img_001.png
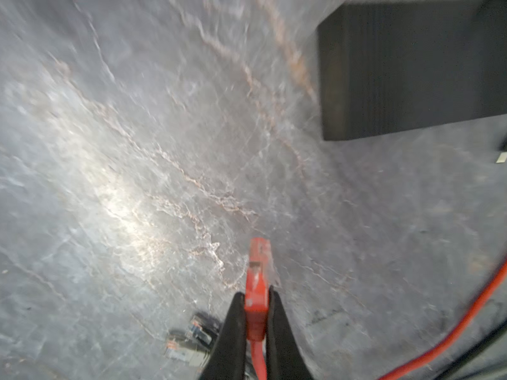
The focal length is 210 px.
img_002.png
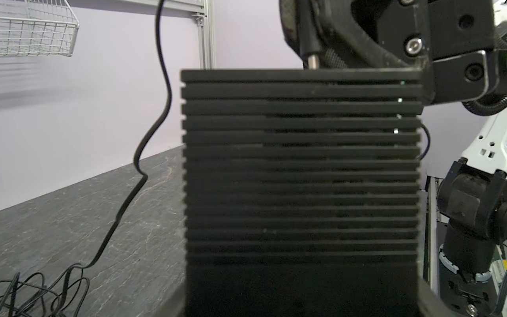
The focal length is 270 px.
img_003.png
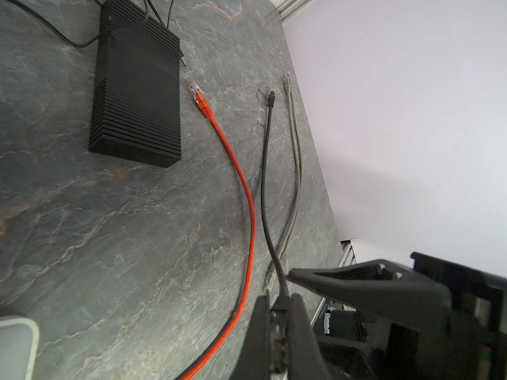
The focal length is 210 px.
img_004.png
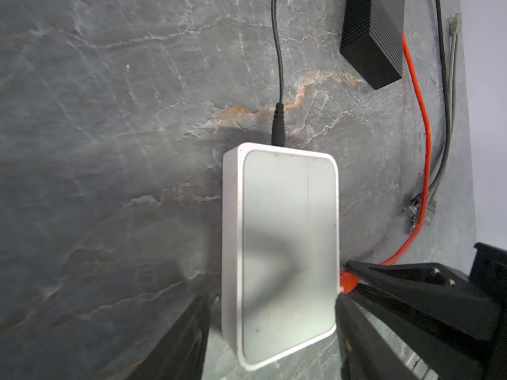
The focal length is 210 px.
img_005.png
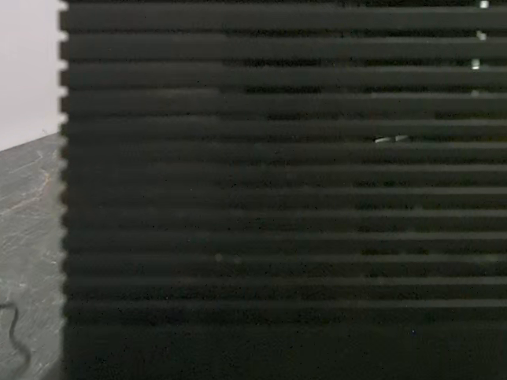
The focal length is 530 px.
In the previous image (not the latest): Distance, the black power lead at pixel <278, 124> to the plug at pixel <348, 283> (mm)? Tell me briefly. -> About 113 millimeters.
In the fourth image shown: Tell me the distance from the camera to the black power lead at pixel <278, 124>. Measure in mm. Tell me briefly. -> About 134 millimeters from the camera.
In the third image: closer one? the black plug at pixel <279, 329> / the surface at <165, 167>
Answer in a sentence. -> The black plug at pixel <279, 329> is the nearer one.
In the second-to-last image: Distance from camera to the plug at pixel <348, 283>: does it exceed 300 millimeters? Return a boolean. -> false
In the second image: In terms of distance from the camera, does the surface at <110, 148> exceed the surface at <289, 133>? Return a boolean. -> true
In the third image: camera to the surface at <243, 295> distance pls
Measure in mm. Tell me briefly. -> 274 millimeters, roughly.
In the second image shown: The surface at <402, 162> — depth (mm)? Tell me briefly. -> Roughly 63 millimeters from the viewpoint.
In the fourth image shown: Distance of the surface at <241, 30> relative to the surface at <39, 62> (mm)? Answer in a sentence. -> That's roughly 101 millimeters.
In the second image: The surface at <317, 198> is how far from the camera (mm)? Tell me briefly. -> About 67 millimeters.
